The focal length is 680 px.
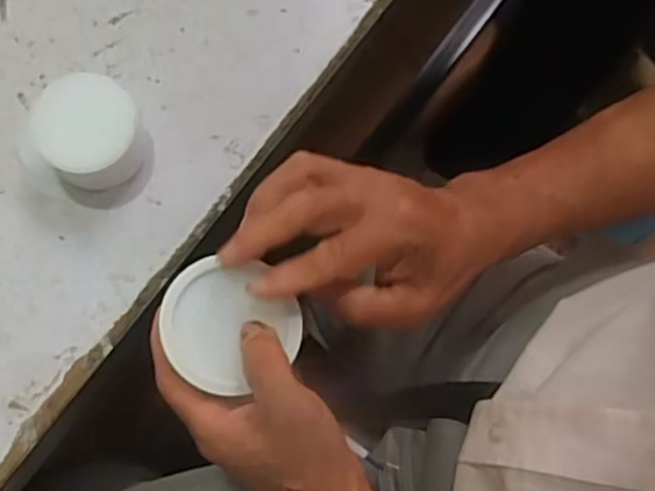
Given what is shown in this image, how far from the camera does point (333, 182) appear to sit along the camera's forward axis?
351 mm

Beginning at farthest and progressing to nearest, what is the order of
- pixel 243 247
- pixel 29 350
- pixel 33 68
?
pixel 33 68 → pixel 29 350 → pixel 243 247

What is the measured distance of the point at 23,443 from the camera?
360 millimetres

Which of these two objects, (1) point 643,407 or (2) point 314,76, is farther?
(2) point 314,76

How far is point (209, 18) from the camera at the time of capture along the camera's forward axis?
0.459m

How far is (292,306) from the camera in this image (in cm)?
34.8

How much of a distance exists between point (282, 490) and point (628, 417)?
0.156 m

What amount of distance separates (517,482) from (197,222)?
22.9 cm

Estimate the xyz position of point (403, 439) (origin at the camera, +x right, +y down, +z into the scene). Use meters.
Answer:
(0.052, 0.139, 0.483)

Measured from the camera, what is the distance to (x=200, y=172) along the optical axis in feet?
1.388

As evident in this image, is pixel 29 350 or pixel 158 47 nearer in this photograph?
pixel 29 350

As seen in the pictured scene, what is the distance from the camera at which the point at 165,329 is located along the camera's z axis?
339mm

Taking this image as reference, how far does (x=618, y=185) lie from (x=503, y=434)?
0.499 ft

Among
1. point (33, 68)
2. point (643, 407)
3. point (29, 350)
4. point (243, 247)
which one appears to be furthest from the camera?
point (33, 68)

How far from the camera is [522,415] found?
0.340 metres

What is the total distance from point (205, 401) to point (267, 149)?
0.173m

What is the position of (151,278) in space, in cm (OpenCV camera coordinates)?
(-10.7, 2.0, 40.0)

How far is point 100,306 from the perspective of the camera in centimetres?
38.9

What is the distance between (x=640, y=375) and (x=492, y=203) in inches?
4.82

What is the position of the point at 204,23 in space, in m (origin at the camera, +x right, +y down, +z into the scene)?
(-0.083, -0.144, 0.456)

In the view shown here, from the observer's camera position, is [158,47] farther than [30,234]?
Yes

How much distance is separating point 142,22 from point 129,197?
0.401 feet

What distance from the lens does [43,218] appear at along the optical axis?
401 millimetres
